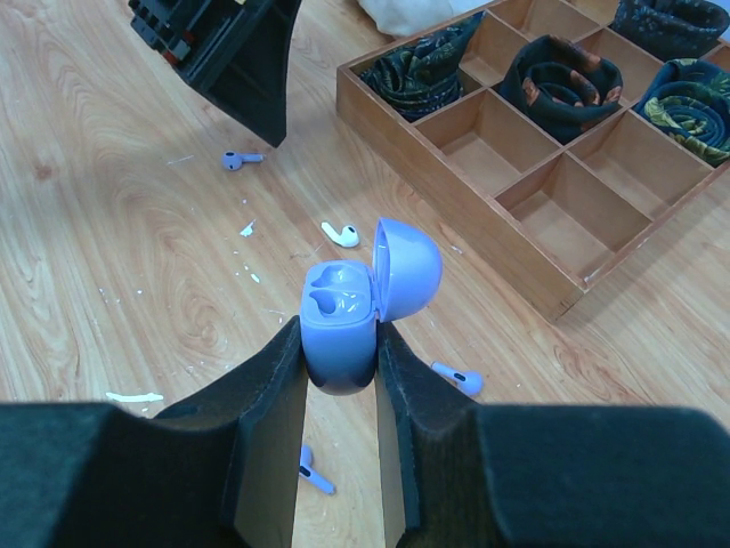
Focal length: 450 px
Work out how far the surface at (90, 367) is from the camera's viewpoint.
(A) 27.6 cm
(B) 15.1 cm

(A)

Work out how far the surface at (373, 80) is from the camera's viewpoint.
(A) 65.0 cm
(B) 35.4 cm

(B)

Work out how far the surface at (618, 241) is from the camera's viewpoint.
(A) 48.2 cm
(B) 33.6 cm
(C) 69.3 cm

(B)

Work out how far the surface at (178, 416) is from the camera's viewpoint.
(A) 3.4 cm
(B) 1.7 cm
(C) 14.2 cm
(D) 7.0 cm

(D)

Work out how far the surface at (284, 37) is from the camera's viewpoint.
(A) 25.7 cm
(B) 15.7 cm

(A)

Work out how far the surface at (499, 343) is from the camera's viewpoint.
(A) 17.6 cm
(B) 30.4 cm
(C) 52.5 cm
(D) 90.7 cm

(B)

